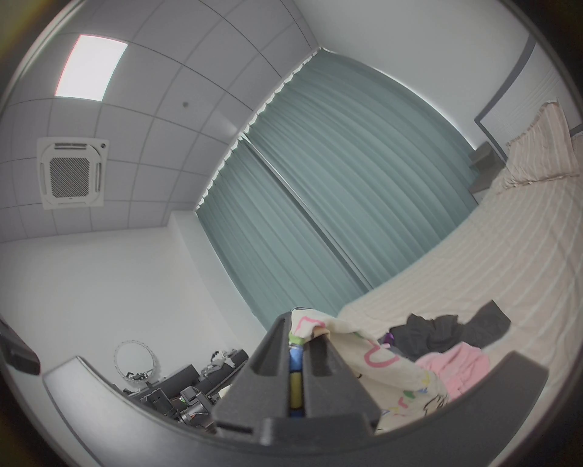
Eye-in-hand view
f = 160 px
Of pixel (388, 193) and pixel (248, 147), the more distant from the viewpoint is pixel (248, 147).
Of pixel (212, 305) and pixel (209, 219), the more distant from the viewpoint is pixel (209, 219).
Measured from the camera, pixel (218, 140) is 6.1 ft away.
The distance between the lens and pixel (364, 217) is 4.6 ft.
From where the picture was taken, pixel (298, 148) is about 5.3 ft away.
